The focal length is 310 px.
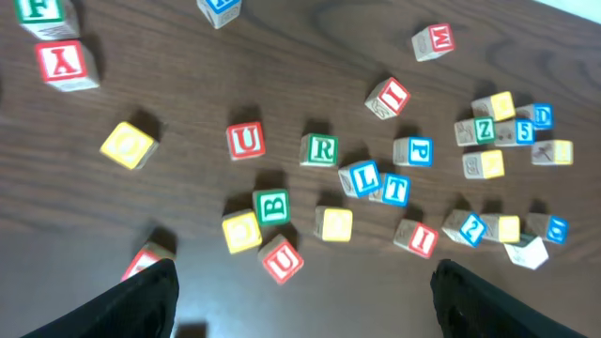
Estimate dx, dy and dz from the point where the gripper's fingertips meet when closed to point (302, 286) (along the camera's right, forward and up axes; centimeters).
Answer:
(0.1, 22.7, -9.1)

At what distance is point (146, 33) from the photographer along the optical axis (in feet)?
0.92

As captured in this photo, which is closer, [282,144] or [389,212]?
[282,144]

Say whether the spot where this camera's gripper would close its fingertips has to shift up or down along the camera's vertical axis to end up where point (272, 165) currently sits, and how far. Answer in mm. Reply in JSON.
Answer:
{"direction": "up", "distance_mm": 37}

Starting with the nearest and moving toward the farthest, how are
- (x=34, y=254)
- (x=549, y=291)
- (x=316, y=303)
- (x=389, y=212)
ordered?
(x=34, y=254) → (x=316, y=303) → (x=389, y=212) → (x=549, y=291)

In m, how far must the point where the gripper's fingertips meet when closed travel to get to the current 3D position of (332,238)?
0.21

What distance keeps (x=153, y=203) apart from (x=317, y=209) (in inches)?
6.27

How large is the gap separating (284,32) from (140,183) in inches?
8.14

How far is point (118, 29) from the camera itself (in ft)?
0.90

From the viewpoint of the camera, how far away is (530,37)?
1.368 feet

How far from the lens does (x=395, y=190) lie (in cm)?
31.9

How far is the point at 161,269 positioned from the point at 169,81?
24.3 centimetres

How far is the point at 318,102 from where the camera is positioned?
12.91 inches

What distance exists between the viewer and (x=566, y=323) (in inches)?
16.83

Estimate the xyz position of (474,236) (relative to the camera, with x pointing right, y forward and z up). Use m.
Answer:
(0.196, 0.346, -0.077)

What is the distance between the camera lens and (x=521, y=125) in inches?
14.43

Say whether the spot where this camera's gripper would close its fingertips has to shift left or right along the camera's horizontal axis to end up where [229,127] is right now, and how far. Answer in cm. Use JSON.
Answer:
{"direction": "left", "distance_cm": 6.4}

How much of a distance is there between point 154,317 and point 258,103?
9.81 inches

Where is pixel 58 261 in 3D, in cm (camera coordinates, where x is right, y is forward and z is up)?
(-21.2, 26.2, -8.0)

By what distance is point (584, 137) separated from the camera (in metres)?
0.44

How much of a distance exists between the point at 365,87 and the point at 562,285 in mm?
400

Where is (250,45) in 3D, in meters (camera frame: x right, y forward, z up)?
(-0.053, 0.308, 0.125)

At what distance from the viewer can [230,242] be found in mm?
271

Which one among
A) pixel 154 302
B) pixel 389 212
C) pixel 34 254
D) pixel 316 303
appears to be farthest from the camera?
pixel 389 212

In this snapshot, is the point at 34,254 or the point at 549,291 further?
the point at 549,291

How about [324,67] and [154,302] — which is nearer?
[154,302]

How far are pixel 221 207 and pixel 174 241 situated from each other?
53 mm
